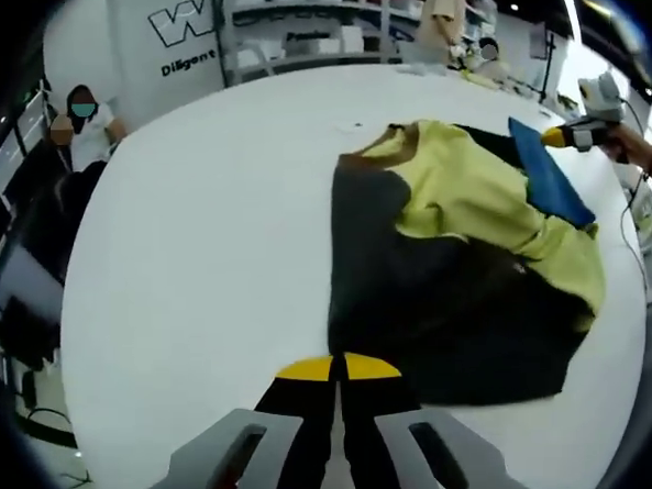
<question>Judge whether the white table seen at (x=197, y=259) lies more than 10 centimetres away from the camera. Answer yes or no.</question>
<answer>yes</answer>
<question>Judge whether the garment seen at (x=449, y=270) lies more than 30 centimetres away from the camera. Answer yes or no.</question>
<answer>no</answer>
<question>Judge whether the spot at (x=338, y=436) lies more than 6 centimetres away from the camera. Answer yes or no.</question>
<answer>yes</answer>
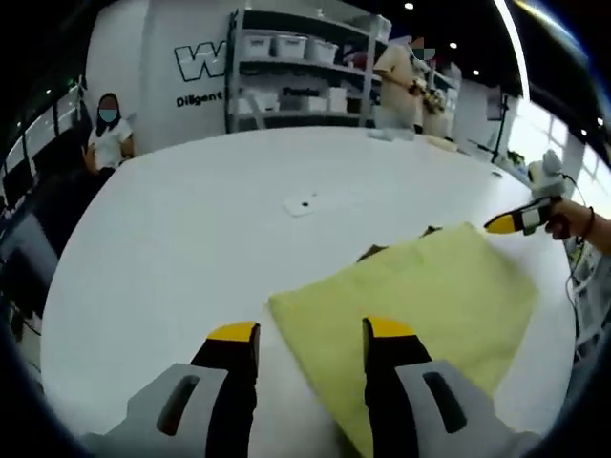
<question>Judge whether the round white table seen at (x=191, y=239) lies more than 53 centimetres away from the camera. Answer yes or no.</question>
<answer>no</answer>
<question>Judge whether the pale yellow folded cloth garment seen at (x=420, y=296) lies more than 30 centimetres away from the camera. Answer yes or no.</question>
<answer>no</answer>
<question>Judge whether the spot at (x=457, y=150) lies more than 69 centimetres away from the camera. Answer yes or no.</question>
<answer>yes</answer>
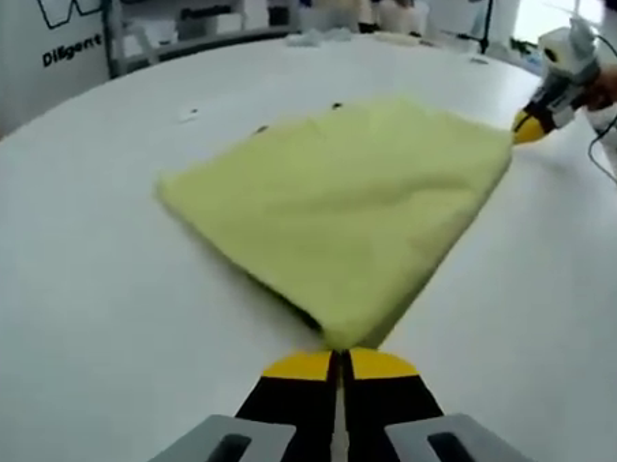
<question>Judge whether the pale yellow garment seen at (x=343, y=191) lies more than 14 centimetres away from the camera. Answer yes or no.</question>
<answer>yes</answer>
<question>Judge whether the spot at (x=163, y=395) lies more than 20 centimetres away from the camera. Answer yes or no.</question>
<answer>no</answer>
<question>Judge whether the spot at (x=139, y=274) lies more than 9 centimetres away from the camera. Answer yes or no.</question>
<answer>yes</answer>
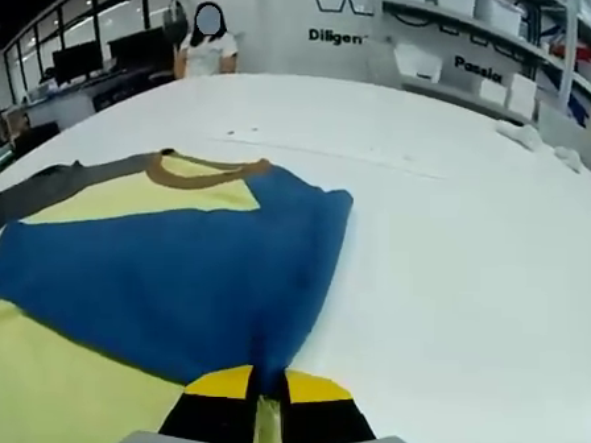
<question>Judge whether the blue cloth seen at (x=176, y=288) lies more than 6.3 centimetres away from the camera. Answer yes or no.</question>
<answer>yes</answer>
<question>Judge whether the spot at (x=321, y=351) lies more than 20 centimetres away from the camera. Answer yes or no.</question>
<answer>no</answer>
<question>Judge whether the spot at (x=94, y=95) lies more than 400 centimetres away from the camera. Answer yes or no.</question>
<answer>no</answer>
